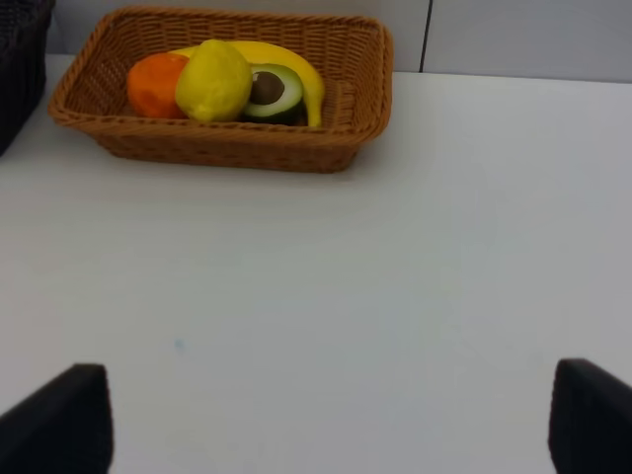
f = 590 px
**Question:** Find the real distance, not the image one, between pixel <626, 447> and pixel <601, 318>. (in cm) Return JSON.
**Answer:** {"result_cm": 39.4}

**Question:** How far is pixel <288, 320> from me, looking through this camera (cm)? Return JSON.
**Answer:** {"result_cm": 45.0}

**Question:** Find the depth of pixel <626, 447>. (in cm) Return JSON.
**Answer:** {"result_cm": 9.5}

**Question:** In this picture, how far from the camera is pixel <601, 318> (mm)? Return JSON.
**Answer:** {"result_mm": 451}

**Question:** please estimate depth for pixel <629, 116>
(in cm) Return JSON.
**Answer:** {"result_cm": 62.4}

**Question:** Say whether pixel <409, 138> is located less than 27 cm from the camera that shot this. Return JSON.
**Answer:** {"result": false}

